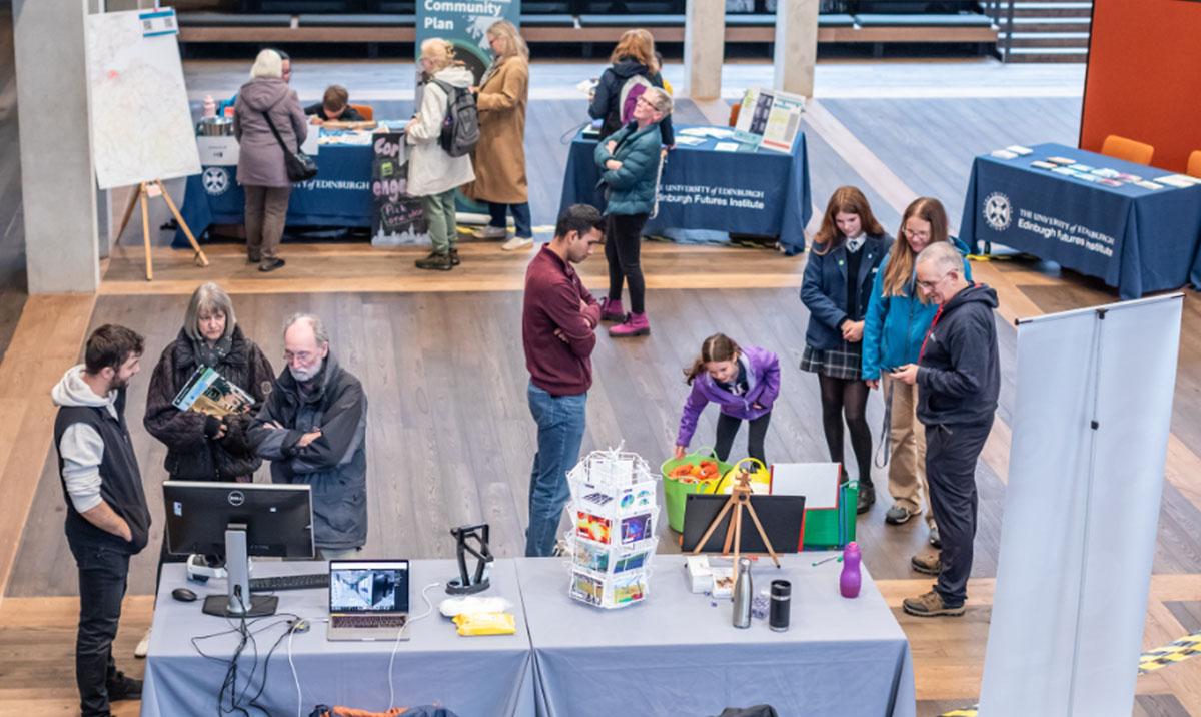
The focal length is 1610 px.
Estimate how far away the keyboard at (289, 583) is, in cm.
544.9
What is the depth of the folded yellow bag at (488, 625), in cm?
519.9
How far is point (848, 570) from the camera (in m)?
5.480
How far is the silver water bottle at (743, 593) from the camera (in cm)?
528.5
